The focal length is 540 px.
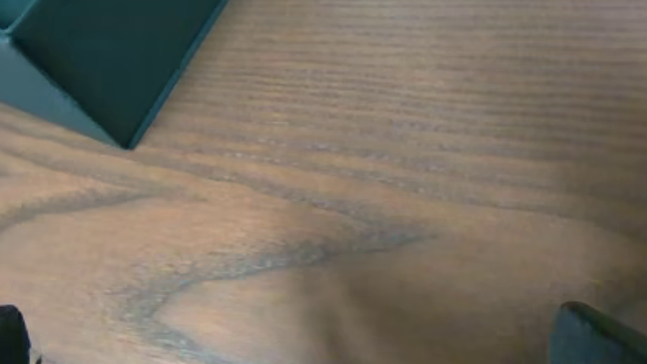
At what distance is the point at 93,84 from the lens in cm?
19.8

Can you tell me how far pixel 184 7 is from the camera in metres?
0.229

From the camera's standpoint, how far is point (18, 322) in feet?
0.302

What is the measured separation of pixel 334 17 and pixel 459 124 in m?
0.077

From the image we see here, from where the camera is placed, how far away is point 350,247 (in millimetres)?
192

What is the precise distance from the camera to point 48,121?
0.243 meters

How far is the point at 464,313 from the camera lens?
0.177 meters

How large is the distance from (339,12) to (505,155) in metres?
0.098

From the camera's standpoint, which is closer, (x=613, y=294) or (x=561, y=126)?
(x=613, y=294)

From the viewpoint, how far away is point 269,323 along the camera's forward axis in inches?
7.33

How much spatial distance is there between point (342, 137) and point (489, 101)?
5.7 cm

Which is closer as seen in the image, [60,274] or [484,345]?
[484,345]

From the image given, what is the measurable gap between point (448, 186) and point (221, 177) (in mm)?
87

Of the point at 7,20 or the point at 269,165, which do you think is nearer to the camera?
the point at 269,165

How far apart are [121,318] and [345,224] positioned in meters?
0.090

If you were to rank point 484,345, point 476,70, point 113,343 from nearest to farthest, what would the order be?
1. point 484,345
2. point 113,343
3. point 476,70

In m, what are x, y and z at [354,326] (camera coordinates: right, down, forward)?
(0.010, 0.048, 0.181)

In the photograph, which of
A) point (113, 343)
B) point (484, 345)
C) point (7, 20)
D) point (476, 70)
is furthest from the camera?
point (7, 20)

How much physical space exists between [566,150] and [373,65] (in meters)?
0.080

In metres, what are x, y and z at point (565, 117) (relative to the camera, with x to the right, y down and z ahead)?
(0.087, -0.023, 0.199)

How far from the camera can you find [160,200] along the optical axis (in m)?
0.215

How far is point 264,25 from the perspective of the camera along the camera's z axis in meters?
0.244

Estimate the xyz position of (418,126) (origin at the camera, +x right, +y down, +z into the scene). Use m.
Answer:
(0.036, -0.022, 0.208)
